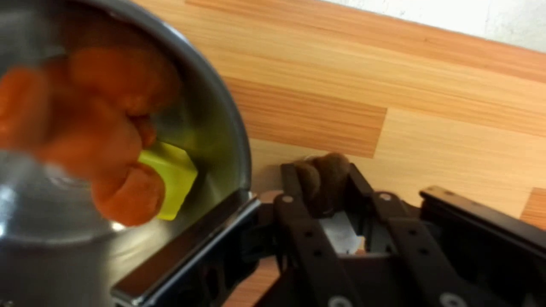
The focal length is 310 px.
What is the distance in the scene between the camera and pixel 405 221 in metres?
0.11

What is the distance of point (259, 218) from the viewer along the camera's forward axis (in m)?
0.12

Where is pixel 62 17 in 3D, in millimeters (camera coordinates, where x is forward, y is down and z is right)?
(149, -65, -100)

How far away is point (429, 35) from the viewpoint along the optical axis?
0.562 ft

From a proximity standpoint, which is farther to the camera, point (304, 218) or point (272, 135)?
point (272, 135)

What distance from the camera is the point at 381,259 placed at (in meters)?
0.10

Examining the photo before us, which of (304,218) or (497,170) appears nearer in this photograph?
(304,218)

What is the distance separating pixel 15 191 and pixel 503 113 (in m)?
0.28

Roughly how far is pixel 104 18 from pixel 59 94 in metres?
0.04

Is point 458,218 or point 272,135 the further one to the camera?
point 272,135

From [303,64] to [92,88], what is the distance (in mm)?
103

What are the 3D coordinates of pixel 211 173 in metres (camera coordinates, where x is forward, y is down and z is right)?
(0.172, 0.011, -0.034)

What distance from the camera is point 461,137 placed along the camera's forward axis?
0.19 m

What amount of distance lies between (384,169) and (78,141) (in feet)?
0.53

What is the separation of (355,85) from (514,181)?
12.4 centimetres

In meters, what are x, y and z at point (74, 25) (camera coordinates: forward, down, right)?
(0.149, -0.061, -0.095)

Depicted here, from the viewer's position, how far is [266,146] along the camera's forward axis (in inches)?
7.17

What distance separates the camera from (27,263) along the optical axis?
0.578 feet

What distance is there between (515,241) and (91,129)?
159 mm

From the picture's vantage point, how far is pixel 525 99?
18.6 cm

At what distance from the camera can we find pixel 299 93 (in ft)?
0.57
